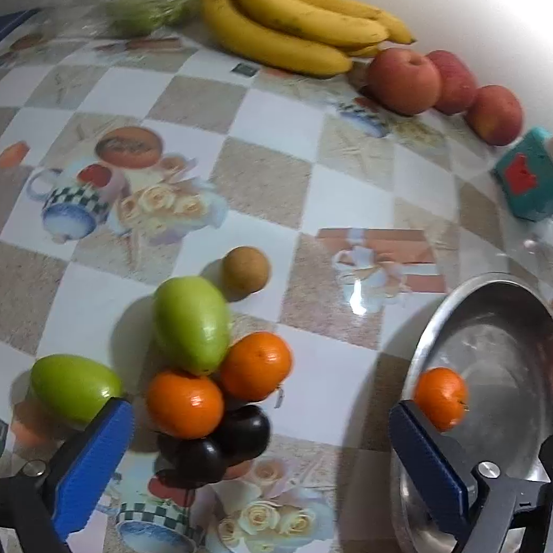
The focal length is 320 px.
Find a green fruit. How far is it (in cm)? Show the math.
Location: (190, 310)
Opposite edges: (191, 276), (191, 373)
Size in the image = 373 - 276 = 97 px
True size: about 4.6 cm
Depth = focal length * true size / size in the image = 320 * 4.6 / 97 = 15.2 cm
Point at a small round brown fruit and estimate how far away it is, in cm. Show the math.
Location: (245, 268)
Opposite edges: (246, 246), (246, 295)
Size in the image = 295 - 246 = 49 px
True size: about 2.7 cm
Depth = focal length * true size / size in the image = 320 * 2.7 / 49 = 17.6 cm
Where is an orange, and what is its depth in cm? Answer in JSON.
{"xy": [184, 403], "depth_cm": 13.7}
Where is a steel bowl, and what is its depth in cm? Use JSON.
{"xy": [493, 332], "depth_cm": 21.4}
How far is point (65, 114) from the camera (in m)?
0.198
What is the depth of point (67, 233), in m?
0.178
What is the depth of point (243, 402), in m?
0.161
